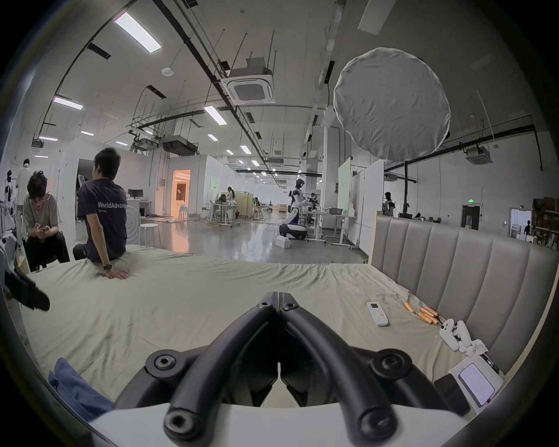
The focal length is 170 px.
The surface at (x=283, y=184) and the surface at (x=321, y=202): which one is nearer to the camera? Answer in a sentence.
The surface at (x=321, y=202) is the nearer one.
How far does the camera sit from the surface at (x=348, y=180)? In metres, please. No need to be exact. Answer in a sentence.
The camera is 3.8m from the surface at (x=348, y=180).
Camera-to-surface at (x=187, y=97) range? In metres, please. No need to be exact. Answer in a sentence.
It's about 4.1m away.
How far away does the surface at (x=356, y=192) sit from the point where this was shot? In metres, please. No need to be exact. Tell me briefly.
Close to 3.7m.
Would you say the surface at (x=271, y=157) or the surface at (x=257, y=227) is farther from the camera? Answer in a sentence.
The more distant is the surface at (x=271, y=157).
